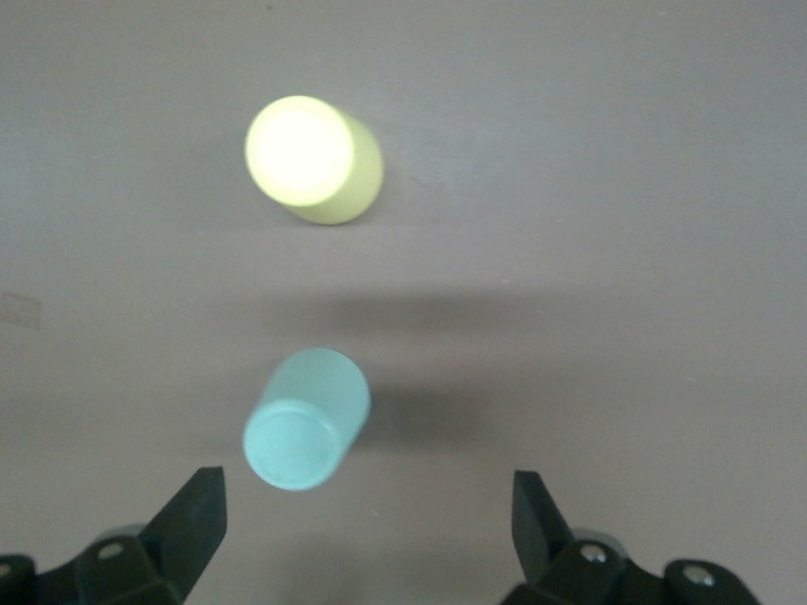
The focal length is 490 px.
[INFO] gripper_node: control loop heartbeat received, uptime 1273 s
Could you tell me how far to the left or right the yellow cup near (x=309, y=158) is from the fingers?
3.8 centimetres left
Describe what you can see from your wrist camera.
I'm looking down at a plain grey surface with two cup-shaped objects on it, one pale yellow and one light blue. The yellow one is farther from my gripper, and the blue one is nearer. The two black fingers of my gripper show at the bottom corners, and soft shadows fall across the surface.
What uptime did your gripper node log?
1273 s
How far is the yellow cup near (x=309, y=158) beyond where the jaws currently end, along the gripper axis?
roughly 10.2 centimetres
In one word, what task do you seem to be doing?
Grasping
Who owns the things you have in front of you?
I can't tell from the photo who owns them.
